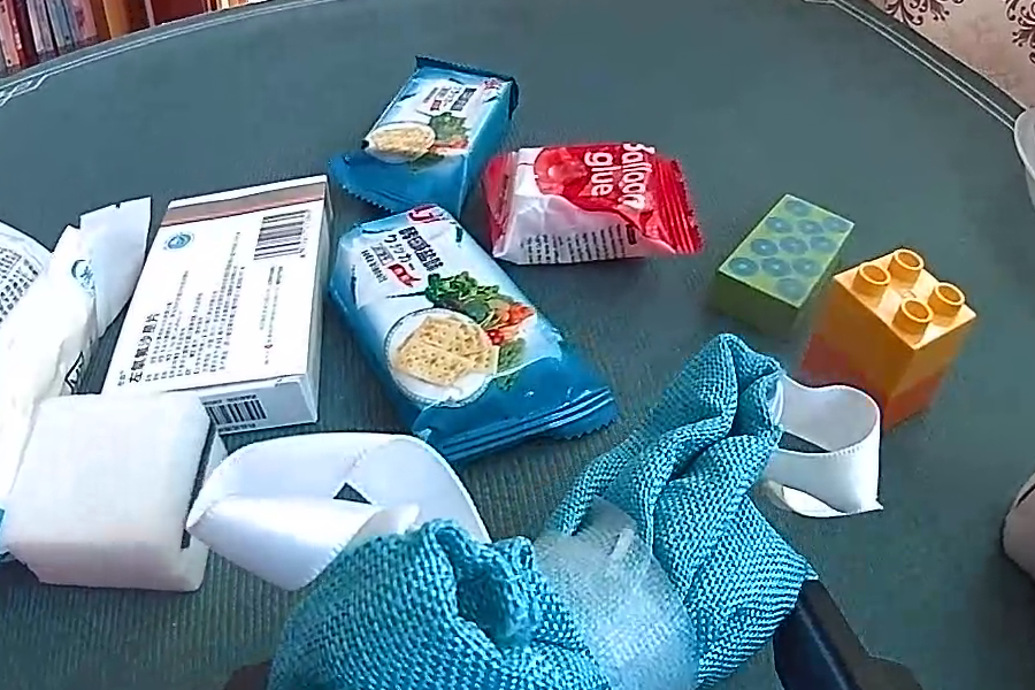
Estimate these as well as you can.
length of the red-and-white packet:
0.067 m
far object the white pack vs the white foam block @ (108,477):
the white pack
